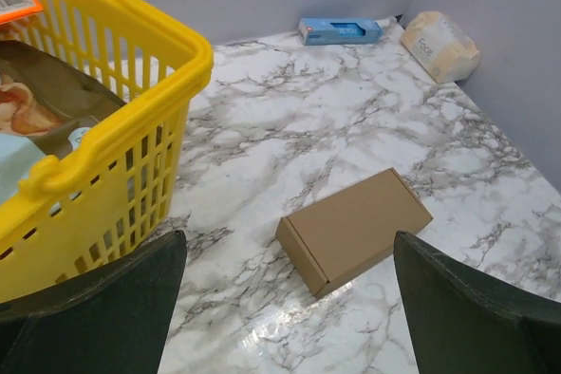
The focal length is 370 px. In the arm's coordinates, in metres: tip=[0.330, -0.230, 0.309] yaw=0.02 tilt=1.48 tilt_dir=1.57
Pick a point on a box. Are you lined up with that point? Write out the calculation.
Box: at (341, 235)
Spot straight below the gripper: (229, 366)
Error right in the image ≈ 0.110 m
Error up in the image ≈ 0.138 m
Image right, in the arm's axes = (cos(yaw), sin(yaw)) = (cos(0.02), sin(0.02)) = (1.000, 0.020)
Image up, in the arm's axes = (-sin(yaw), cos(yaw)) = (-0.020, 1.000)
Move = error right × image right + error up × image up = 0.110 × (1.000, 0.020) + 0.138 × (-0.020, 1.000) = (0.107, 0.140) m
New position = tip + move = (0.330, -0.230) + (0.107, 0.140) = (0.437, -0.090) m
Distance to move = √(0.107² + 0.140²) = 0.176 m
Lined up (within 0.02 m)? 0.176 ≥ 0.02, so no
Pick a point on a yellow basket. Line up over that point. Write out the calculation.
Yellow basket: at (85, 207)
Spot straight below the gripper: (229, 366)
Error right in the image ≈ -0.120 m
Error up in the image ≈ 0.066 m
Image right, in the arm's axes = (cos(yaw), sin(yaw)) = (cos(0.02), sin(0.02)) = (1.000, 0.020)
Image up, in the arm's axes = (-sin(yaw), cos(yaw)) = (-0.020, 1.000)
Move = error right × image right + error up × image up = -0.120 × (1.000, 0.020) + 0.066 × (-0.020, 1.000) = (-0.121, 0.064) m
New position = tip + move = (0.330, -0.230) + (-0.121, 0.064) = (0.209, -0.166) m
Distance to move = √((-0.121)² + 0.064²) = 0.137 m
Already lined up (within 0.02 m)? 0.137 ≥ 0.02, so no
